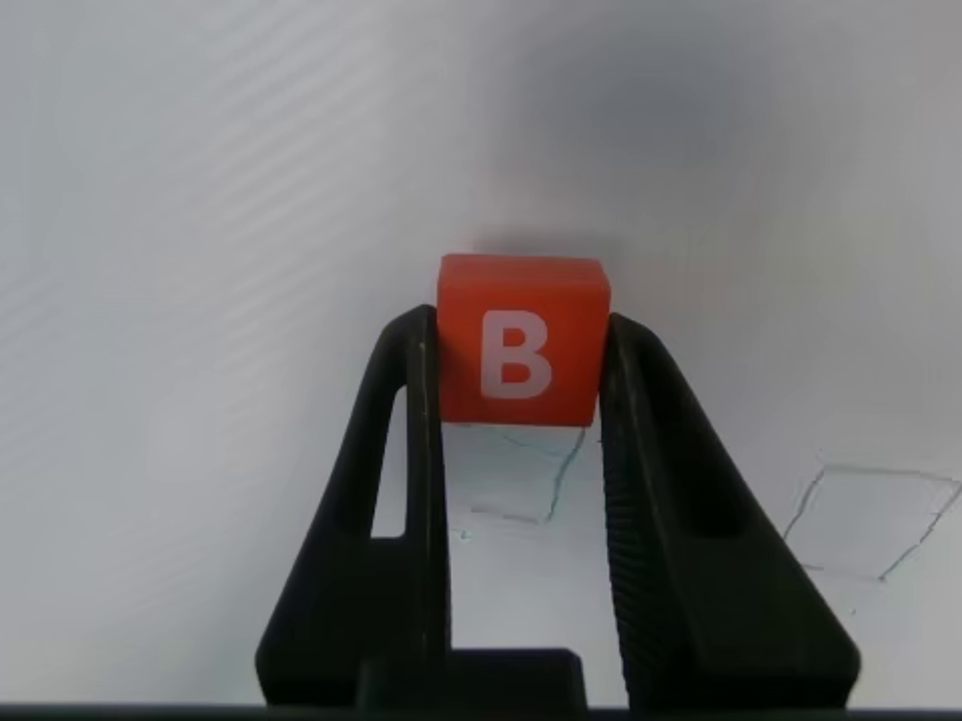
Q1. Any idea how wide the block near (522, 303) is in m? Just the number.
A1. 0.029

